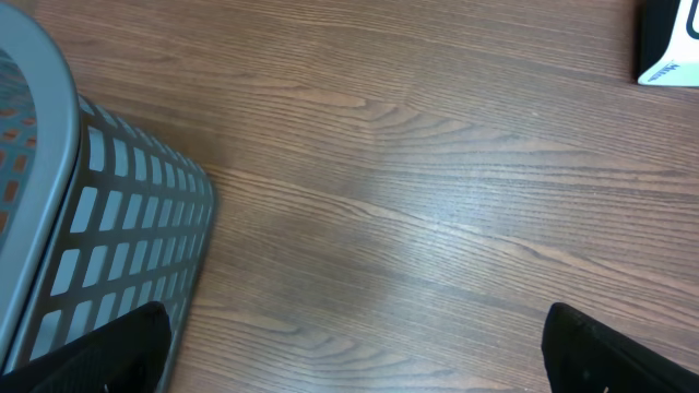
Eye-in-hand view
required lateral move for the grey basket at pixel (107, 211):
Left
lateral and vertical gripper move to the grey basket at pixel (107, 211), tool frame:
Left: 0.152 m, down: 0.032 m
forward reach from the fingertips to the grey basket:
0.122 m
